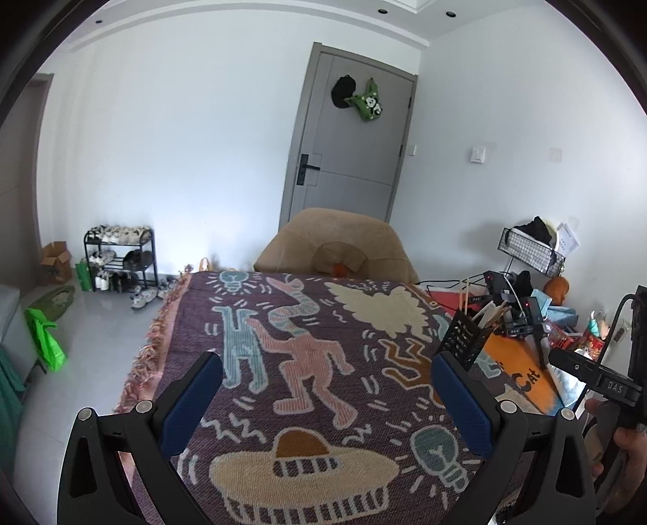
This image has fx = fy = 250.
Operator: Give me the depth of the holder @ 463,339. Answer in meters. No need to be exact.
Robot: 0.4 metres
Operator: How far is pixel 316,107 from where the picture was taken (meters)? No need to be exact.
Robot: 1.5 metres
Operator: Could you estimate how far the shoe rack @ 121,259 is from the camera (meters)? No need to be exact.
Robot: 1.5 metres
Operator: What's the distance to pixel 220,125 from the camera position (meters)? No need to be exact.
Robot: 1.4 metres
Operator: Say how far the holder @ 463,339 is from the shoe rack @ 121,259. Answer in meters. No need to be exact.
Robot: 2.2 metres
Operator: Find how much deeper pixel 338,198 is than pixel 197,152 in this image. Answer in meters. No need to be exact.
Robot: 0.4 metres
